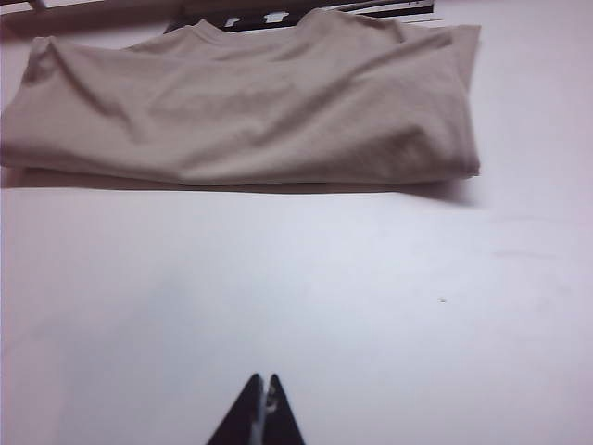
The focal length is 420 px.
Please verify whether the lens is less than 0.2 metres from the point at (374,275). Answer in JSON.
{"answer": false}
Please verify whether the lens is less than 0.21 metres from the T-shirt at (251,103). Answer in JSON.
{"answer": false}
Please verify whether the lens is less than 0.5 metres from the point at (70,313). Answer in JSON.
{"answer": true}
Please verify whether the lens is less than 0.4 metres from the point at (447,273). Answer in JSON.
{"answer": true}
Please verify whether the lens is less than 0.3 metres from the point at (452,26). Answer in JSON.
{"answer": false}
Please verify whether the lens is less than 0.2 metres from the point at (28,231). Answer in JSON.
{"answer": false}
